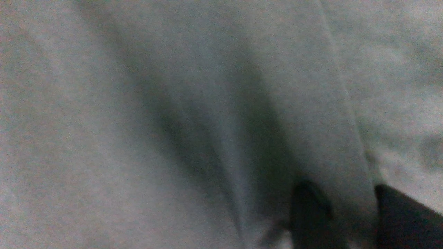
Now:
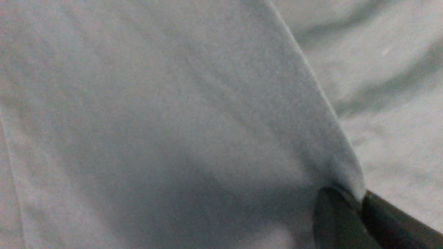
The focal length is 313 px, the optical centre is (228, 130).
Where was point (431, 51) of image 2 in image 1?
out of view
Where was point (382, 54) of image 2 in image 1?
out of view
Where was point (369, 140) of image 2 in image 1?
out of view
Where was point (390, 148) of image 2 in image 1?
out of view
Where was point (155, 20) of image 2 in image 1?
out of view
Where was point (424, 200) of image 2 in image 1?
out of view
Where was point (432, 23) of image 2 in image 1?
out of view
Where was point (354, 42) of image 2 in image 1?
out of view
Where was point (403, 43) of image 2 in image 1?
out of view
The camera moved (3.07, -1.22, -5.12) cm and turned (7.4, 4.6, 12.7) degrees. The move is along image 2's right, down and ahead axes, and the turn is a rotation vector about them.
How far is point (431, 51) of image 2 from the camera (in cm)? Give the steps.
In image 1: out of view, so can't triangulate
Depth ≈ 17.9 cm
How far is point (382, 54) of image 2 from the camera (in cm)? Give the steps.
In image 1: out of view, so can't triangulate
Depth ≈ 17.7 cm
